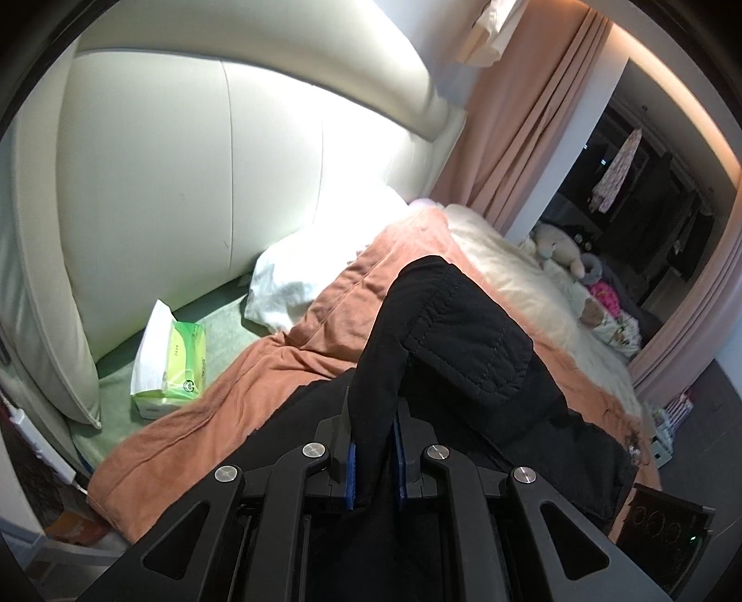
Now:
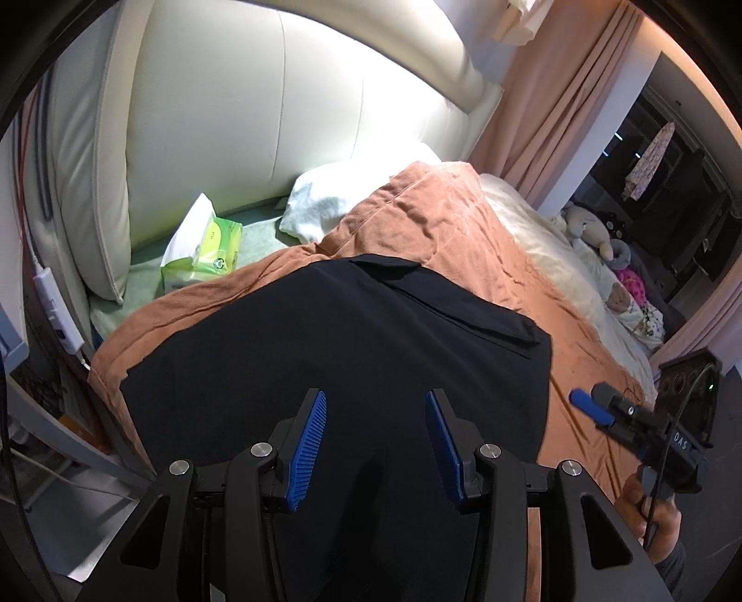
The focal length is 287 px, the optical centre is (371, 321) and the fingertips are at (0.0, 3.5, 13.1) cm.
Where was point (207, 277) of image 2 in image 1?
[179, 402]
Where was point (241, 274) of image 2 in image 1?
[213, 393]
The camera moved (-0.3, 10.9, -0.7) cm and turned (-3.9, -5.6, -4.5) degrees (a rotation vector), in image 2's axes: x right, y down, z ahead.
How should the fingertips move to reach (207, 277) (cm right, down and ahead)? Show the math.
Same point in image 1: (179, 402)
Lens distortion: too large to triangulate
Depth ~ 29.2 cm
Right of the camera ~ -19.1 cm
Down from the camera ~ -5.2 cm
From the fingertips = (right, down, depth) - fingertips = (-19.1, -5.2, 29.2) - (0.0, 3.5, 13.1) = (-19.1, -8.7, 16.1) cm
Is that point where the fingertips would close? no
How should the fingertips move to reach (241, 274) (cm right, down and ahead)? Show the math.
Same point in image 1: (213, 393)
Lens distortion: too large to triangulate
Depth ~ 32.6 cm
Right of the camera ~ -16.0 cm
Down from the camera ~ -5.8 cm
From the fingertips = (right, down, depth) - fingertips = (-16.0, -5.8, 32.6) - (0.0, 3.5, 13.1) = (-16.0, -9.3, 19.5) cm
Is that point where the fingertips would close? no
